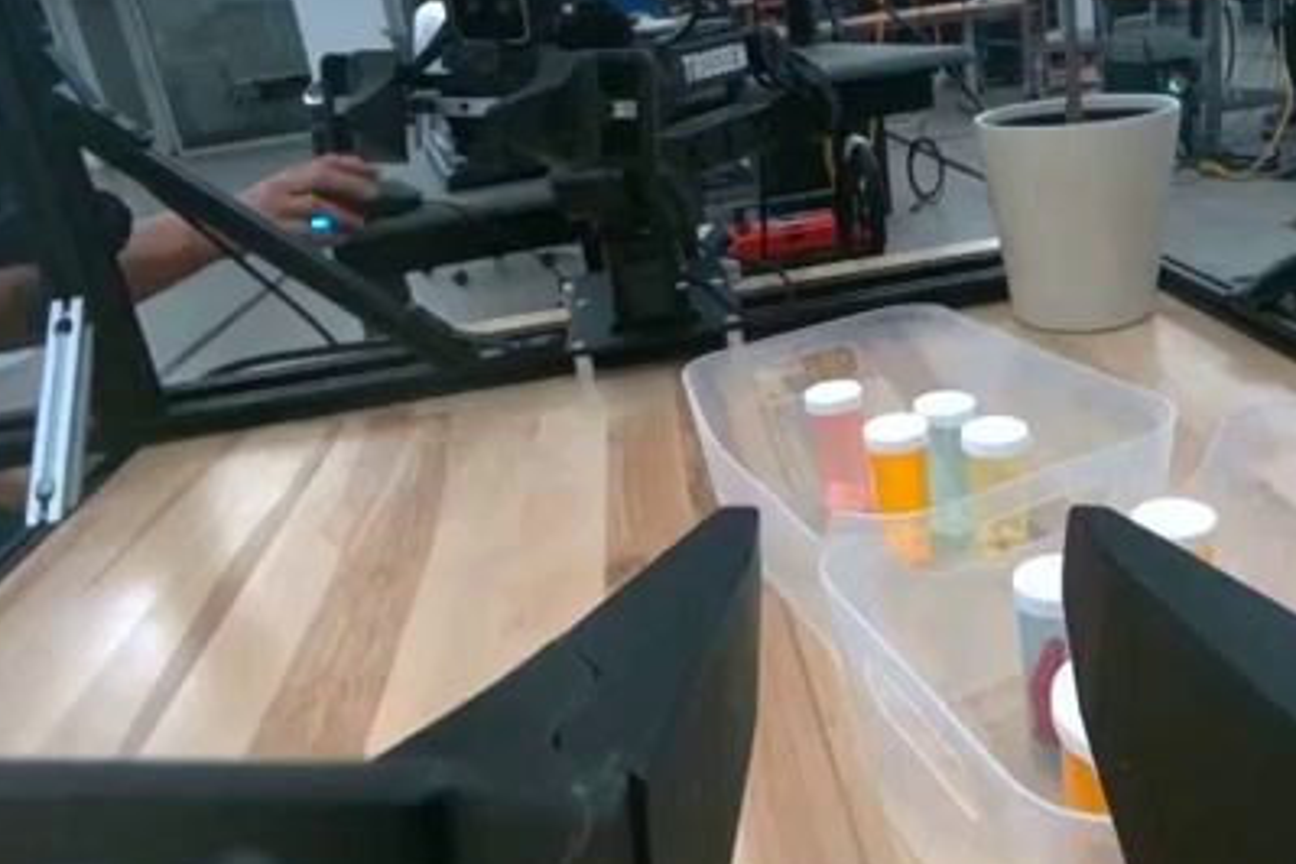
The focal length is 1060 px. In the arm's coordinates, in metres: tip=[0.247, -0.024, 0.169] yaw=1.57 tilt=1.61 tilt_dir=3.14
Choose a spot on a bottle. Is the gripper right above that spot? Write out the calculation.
Bottle: pixel (898, 433)
Spot straight below the gripper: below the picture
Error right in the picture: about 0.020 m
Error up in the picture: about 0.312 m
Picture right, in the arm's axes = (cos(yaw), sin(yaw)) = (cos(1.57), sin(1.57)) = (0.001, 1.000)
Picture up, in the arm's axes = (-sin(yaw), cos(yaw)) = (-1.000, 0.001)
Move = error right * picture right + error up * picture up = 0.020 * (0.001, 1.000) + 0.312 * (-1.000, 0.001) = (-0.312, 0.020) m
Goal = tip + move = (0.247, -0.024) + (-0.312, 0.020) = (-0.065, -0.004) m
Length of the move = sqrt((-0.312)^2 + 0.020^2) = 0.313 m
Lined up (within 0.02 m)? 0.313 >= 0.02, so no
